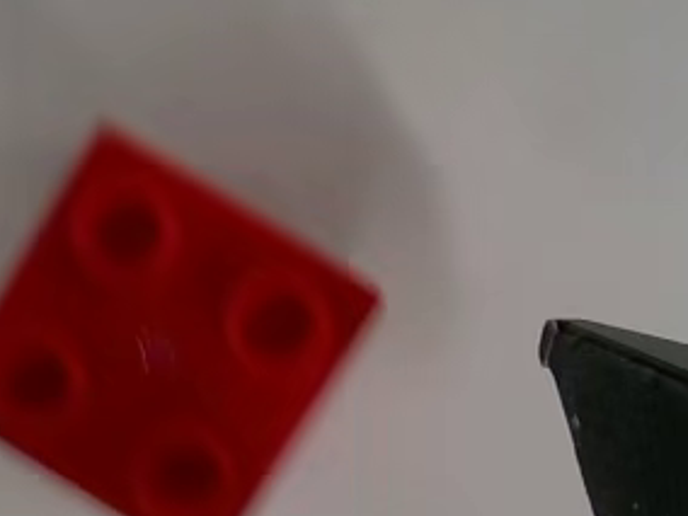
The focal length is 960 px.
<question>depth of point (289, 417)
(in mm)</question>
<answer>103</answer>
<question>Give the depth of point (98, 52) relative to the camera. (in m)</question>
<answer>0.130</answer>
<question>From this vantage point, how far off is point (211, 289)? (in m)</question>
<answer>0.103</answer>
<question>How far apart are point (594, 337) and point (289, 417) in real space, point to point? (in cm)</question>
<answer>3.2</answer>
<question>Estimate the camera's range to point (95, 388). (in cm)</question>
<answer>10.0</answer>
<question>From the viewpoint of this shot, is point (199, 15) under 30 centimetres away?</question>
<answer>yes</answer>
